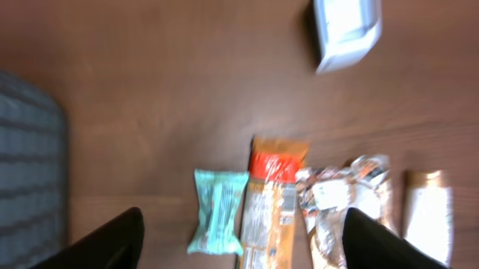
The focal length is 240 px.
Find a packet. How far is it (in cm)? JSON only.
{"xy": [220, 185], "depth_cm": 37.8}
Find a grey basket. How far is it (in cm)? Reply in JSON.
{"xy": [34, 187], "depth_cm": 29.1}
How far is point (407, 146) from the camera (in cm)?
43.5
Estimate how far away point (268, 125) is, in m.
0.419
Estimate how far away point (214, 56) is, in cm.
42.4
